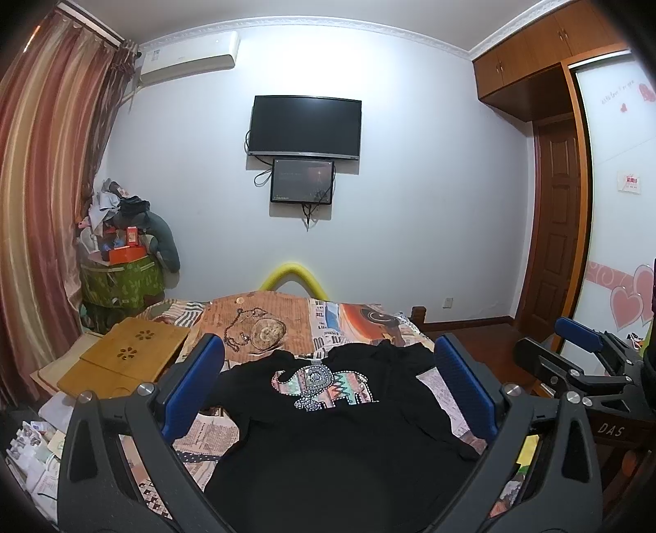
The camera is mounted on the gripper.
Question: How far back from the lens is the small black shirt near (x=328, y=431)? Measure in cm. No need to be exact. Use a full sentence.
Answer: The estimated depth of the small black shirt near (x=328, y=431) from the camera is 37 cm.

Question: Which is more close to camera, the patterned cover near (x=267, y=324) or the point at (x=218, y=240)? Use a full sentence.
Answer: The patterned cover near (x=267, y=324) and the point at (x=218, y=240) differ in depth, and the closer of them is the patterned cover near (x=267, y=324).

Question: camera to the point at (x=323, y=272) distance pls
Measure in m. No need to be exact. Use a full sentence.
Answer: In this image, the depth of the point at (x=323, y=272) is roughly 1.76 m.

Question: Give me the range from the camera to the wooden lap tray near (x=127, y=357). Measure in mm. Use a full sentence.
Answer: Seen from the camera, the wooden lap tray near (x=127, y=357) lies at a depth of 585 mm.

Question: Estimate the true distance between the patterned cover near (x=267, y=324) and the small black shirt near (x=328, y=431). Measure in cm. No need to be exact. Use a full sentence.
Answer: The direct distance between the patterned cover near (x=267, y=324) and the small black shirt near (x=328, y=431) works out to 53 cm.

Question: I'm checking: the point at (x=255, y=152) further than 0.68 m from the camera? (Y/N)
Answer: Y

